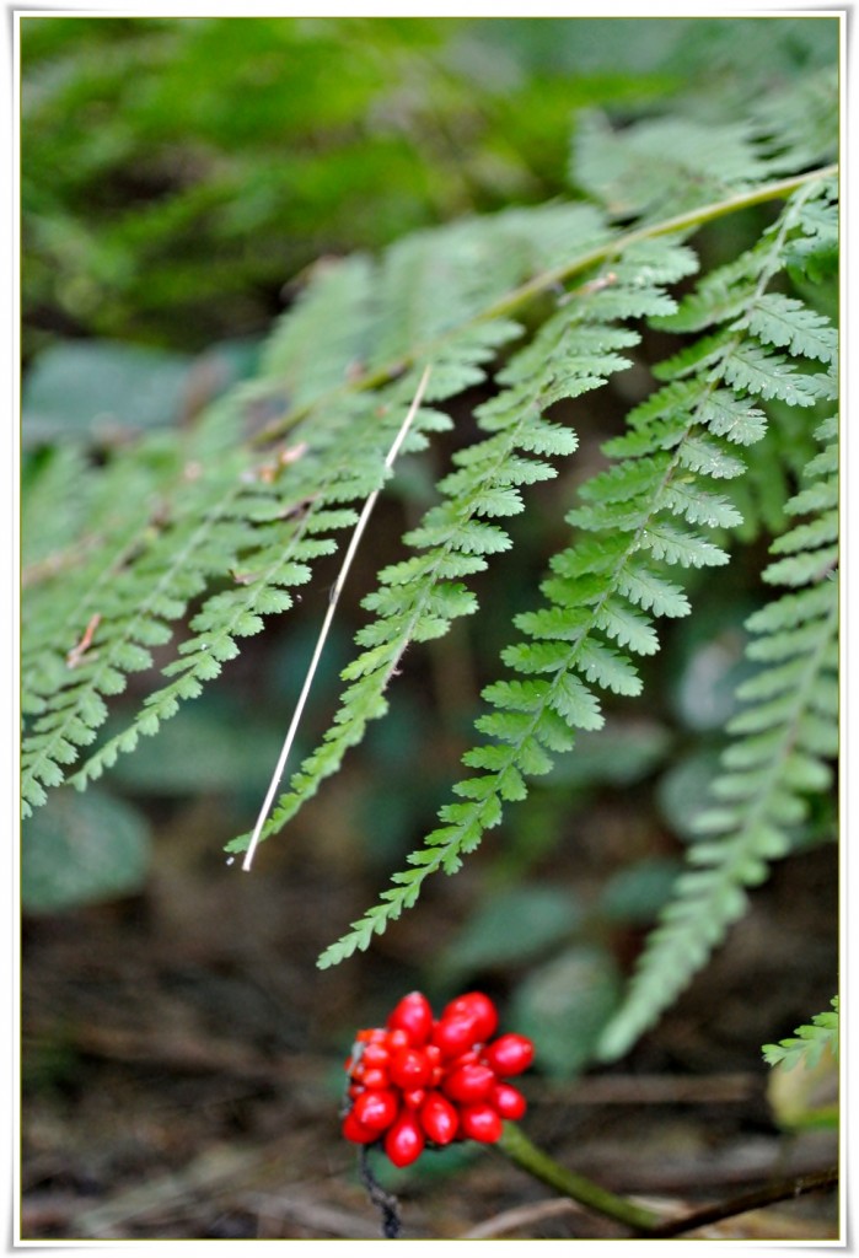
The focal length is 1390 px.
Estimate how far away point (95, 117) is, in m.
0.386
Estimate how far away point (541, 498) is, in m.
0.397
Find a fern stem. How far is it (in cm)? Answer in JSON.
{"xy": [549, 283], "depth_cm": 26.6}
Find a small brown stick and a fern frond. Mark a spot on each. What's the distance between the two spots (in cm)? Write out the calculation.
Small brown stick: at (749, 1202), depth: about 22.4 cm
Fern frond: at (602, 587), depth: about 20.5 cm
Difference across the image: about 10.1 cm
Depth difference = 22.4 - 20.5 = 1.9 cm
Distance = sqrt(difference across the image^2 + depth difference^2) = sqrt(10.1^2 + 1.9^2) = 10.3 cm
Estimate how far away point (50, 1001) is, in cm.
35.2
